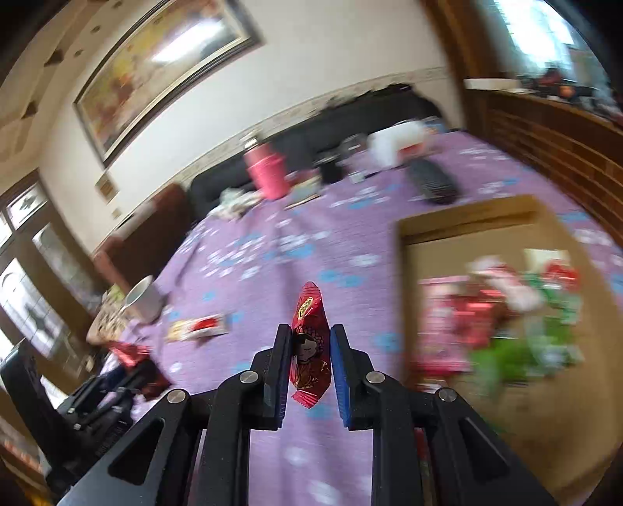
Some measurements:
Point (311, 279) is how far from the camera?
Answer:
Close to 0.299 m.
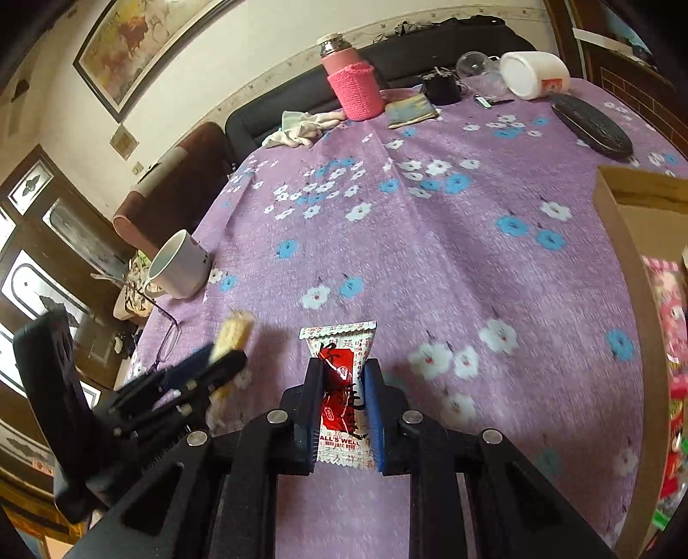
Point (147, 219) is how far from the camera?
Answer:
Close to 1.008 m.
